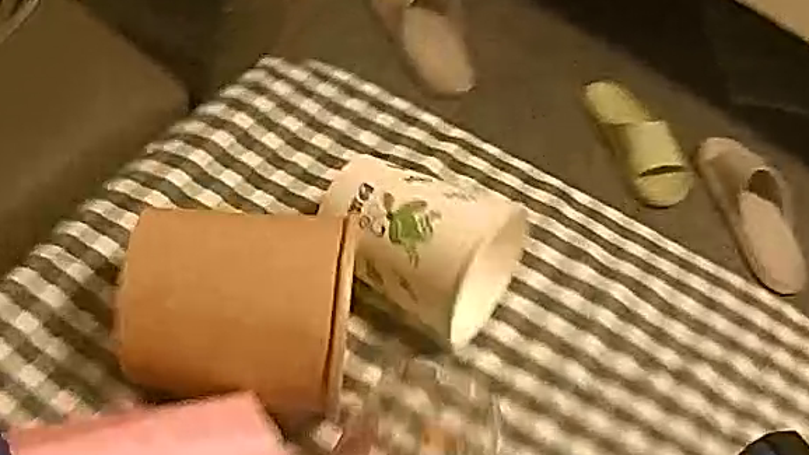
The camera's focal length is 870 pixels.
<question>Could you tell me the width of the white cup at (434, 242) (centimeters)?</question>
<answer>6.2 cm</answer>
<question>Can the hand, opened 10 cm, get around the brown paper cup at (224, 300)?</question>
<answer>Yes</answer>
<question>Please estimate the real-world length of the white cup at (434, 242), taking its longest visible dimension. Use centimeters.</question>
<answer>9.8 cm</answer>
